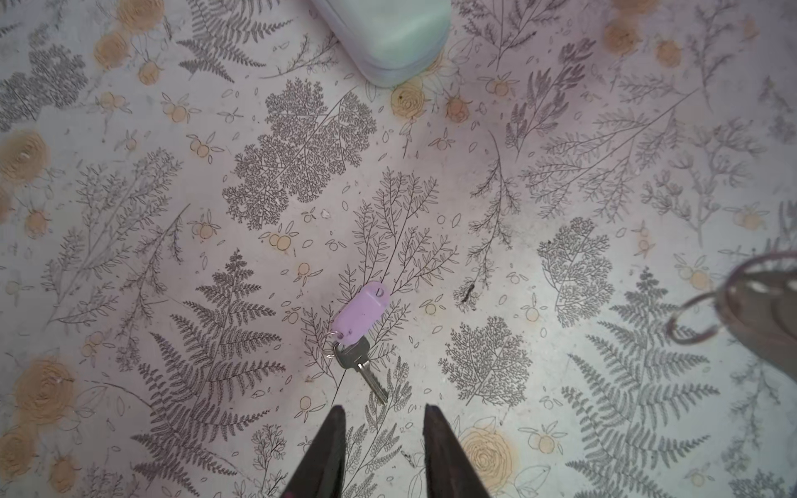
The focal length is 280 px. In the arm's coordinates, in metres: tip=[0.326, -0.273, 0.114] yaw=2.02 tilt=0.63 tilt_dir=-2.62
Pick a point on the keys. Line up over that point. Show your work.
Keys: at (360, 328)
Spot straight below the gripper: (391, 364)
Error right in the image ≈ -0.021 m
Error up in the image ≈ 0.025 m
Image right, in the arm's axes = (cos(yaw), sin(yaw)) = (cos(2.02), sin(2.02)) = (-0.434, 0.901)
Image up, in the arm's axes = (-sin(yaw), cos(yaw)) = (-0.901, -0.434)
Move = error right · image right + error up · image up = -0.021 · (-0.434, 0.901) + 0.025 · (-0.901, -0.434) = (-0.013, -0.030) m
Target = tip + move = (0.326, -0.273) + (-0.013, -0.030) = (0.313, -0.303) m
Length of the move = √((-0.013)² + (-0.030)²) = 0.033 m
Lined up already (within 0.02 m)? 0.033 ≥ 0.02, so no
